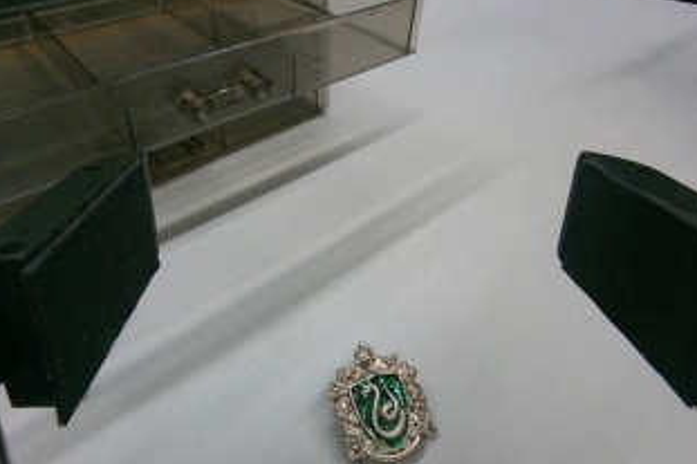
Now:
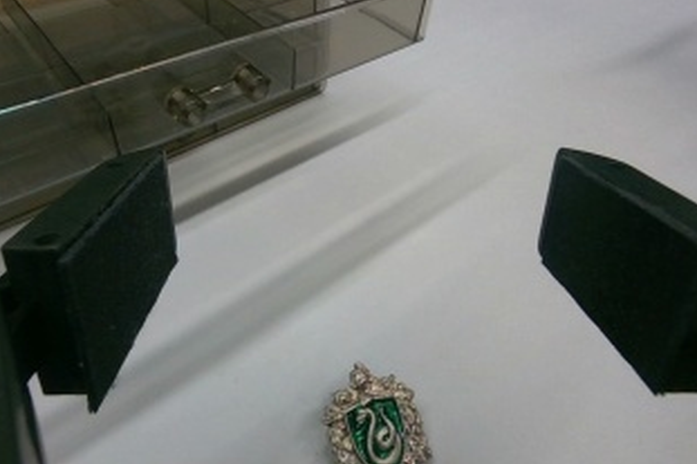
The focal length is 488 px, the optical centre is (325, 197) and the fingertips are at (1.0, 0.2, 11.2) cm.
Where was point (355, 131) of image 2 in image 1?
[357, 144]
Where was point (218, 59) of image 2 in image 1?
[225, 66]
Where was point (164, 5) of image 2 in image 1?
[178, 35]
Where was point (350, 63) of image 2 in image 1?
[347, 73]
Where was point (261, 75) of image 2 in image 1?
[263, 77]
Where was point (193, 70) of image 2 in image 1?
[203, 74]
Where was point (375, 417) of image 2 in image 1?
[379, 392]
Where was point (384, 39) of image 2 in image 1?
[378, 53]
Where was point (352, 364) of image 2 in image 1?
[356, 344]
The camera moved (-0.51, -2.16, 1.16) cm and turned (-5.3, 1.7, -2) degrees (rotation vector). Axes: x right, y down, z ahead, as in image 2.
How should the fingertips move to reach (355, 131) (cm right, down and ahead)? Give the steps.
Match in image 1: (357, 144)
Lens distortion: small
Corrected for the turn = (357, 144) rotated by (5.3, -1.7, 2) degrees = (345, 99)
Parallax in y = 99 - 131 = -32 px
Pixels from centre = 99 - 197 = -98 px
Depth = (focal length × move down - pixels from centre × move ahead) / parallax = (488 × (-2.16) - (-98) × 1.16) / (-32) = (-1054.08 - (-113.68)) / (-32) = -940.4 / (-32) = 29.4 cm
Right of the camera = (x - centre x) × depth / focal length = (355 - 325) × 29.4 / 488 = 1.8 cm
Down from the camera = (y - centre y) × depth / focal length = (131 - 197) × 29.4 / 488 = -4.0 cm
Offset = (right, down, depth) - fingertips = (1.8, -4.0, 29.4) - (1.0, 0.2, 11.2) = (0.8, -4.2, 18.2) cm
Is that point where the fingertips would close? no
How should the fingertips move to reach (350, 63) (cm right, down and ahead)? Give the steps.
Match in image 1: (347, 73)
Lens distortion: small
Corrected for the turn = (347, 73) rotated by (5.3, -1.7, 2) degrees = (338, 24)
Parallax in y = 24 - 63 = -39 px
Pixels from centre = 24 - 197 = -173 px
Depth = (focal length × move down - pixels from centre × move ahead) / parallax = (488 × (-2.16) - (-173) × 1.16) / (-39) = (-1054.08 - (-200.68)) / (-39) = -853.4 / (-39) = 21.9 cm
Right of the camera = (x - centre x) × depth / focal length = (350 - 325) × 21.9 / 488 = 1.1 cm
Down from the camera = (y - centre y) × depth / focal length = (63 - 197) × 21.9 / 488 = -6.0 cm
Offset = (right, down, depth) - fingertips = (1.1, -6.0, 21.9) - (1.0, 0.2, 11.2) = (0.1, -6.2, 10.7) cm
Is that point where the fingertips would close? no
